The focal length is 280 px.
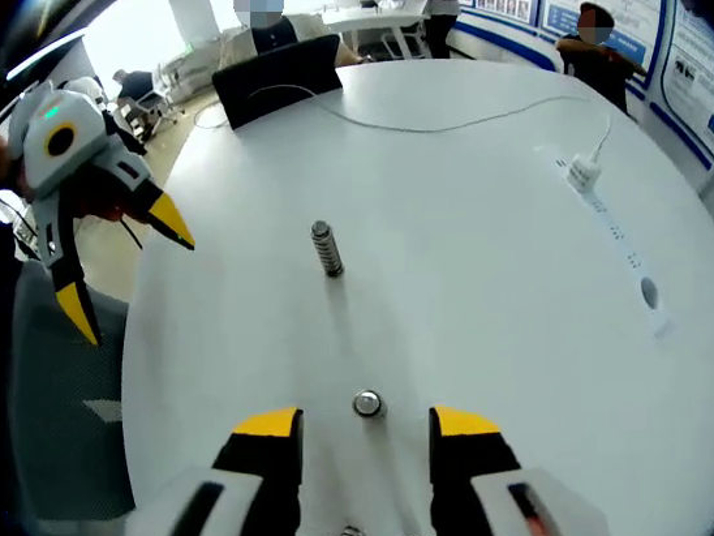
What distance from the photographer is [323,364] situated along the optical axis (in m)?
0.193

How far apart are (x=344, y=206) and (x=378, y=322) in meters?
0.128

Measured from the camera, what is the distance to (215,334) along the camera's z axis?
8.50 inches

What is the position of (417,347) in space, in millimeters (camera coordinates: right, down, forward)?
(44, 58, 191)

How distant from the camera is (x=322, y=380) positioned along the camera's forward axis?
7.36 inches

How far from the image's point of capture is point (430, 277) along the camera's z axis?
0.220m

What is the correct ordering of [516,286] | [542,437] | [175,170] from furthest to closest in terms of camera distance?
[175,170] → [516,286] → [542,437]

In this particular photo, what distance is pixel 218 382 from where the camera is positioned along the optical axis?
0.631 ft

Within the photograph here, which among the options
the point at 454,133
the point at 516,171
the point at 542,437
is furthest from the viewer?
the point at 454,133

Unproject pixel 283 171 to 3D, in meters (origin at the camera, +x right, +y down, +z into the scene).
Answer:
(-0.093, -0.122, 0.322)

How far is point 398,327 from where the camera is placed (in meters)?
0.201

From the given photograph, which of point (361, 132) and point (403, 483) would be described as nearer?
point (403, 483)

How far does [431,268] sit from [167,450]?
0.956 ft

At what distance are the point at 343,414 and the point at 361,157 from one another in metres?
0.277

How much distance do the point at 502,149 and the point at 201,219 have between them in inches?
15.64

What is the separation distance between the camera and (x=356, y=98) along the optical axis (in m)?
0.417

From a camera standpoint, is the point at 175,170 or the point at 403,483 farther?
the point at 175,170

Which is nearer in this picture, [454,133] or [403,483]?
[403,483]

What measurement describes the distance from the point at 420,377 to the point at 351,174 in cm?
22.6

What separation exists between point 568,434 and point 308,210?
0.316m

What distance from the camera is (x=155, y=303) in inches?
9.61

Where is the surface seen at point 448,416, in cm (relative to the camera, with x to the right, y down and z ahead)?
(3.5, 5.6, 8.9)

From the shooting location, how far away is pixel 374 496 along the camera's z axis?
0.137m
